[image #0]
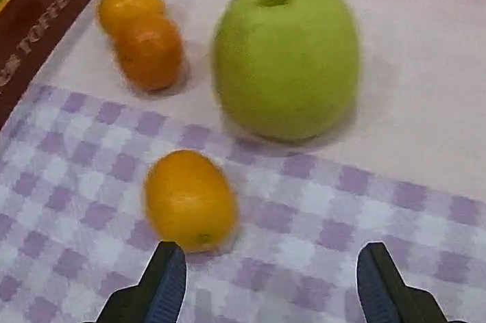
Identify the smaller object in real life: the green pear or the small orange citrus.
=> small orange citrus
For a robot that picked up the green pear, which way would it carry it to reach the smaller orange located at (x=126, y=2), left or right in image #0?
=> left
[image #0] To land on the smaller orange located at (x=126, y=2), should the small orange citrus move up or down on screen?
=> up
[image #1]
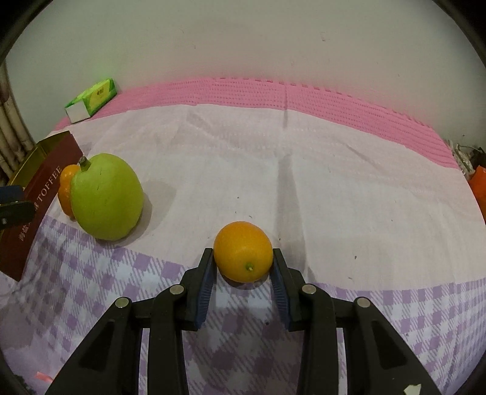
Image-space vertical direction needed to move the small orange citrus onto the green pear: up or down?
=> up
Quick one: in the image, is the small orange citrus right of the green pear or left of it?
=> right
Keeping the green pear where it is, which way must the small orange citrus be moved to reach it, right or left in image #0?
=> right
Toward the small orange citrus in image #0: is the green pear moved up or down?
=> down
